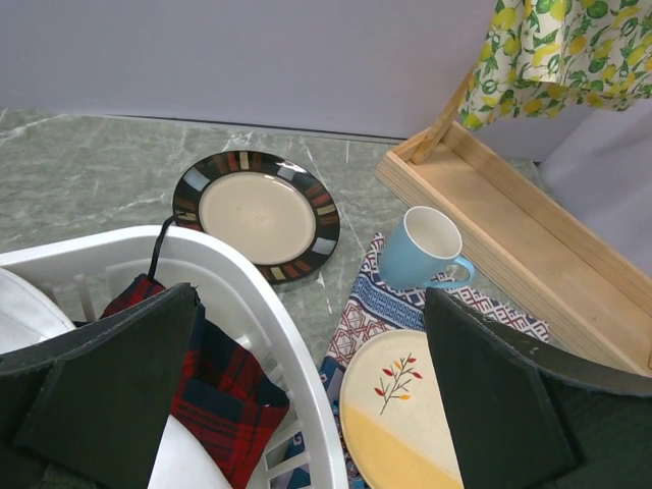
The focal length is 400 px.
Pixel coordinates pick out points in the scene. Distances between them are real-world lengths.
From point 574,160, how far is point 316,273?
69.0 cm

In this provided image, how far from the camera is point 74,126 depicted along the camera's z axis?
54.7cm

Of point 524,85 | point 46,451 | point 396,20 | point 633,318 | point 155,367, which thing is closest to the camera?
point 46,451

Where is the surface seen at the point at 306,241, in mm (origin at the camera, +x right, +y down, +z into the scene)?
(-25, -7, 548)

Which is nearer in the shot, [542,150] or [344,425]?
[344,425]

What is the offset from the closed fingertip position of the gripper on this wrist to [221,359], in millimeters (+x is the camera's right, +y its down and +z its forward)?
(-75, 70, 164)

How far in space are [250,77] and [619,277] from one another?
0.73 m

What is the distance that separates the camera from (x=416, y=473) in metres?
0.42

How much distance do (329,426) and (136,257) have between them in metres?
0.20

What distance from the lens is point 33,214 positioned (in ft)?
1.50

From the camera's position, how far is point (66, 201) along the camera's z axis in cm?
48.0

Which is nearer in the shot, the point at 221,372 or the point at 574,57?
the point at 221,372

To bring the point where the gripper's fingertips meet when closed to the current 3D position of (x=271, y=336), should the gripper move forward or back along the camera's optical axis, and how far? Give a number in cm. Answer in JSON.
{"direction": "forward", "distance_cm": 16.4}

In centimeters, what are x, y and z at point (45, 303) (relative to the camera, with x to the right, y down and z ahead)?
(-17.1, 3.4, 24.1)

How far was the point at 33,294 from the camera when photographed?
9.52 inches

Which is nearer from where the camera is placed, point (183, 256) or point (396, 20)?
point (183, 256)

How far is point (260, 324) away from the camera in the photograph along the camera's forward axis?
12.64 inches

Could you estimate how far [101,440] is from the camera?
0.09m

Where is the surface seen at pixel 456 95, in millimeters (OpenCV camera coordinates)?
(212, -243, 635)

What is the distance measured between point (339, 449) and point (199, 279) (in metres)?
0.17

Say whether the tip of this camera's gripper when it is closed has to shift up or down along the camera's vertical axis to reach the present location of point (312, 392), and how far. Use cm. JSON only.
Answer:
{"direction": "down", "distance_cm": 8.4}

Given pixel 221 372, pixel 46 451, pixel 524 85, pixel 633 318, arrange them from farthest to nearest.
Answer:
pixel 633 318
pixel 524 85
pixel 221 372
pixel 46 451

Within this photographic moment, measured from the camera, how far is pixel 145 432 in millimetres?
108

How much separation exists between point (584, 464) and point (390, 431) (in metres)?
0.41

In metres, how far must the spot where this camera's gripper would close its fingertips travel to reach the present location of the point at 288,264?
0.36

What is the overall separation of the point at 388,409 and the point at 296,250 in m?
0.23

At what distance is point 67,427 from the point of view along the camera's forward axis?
76mm
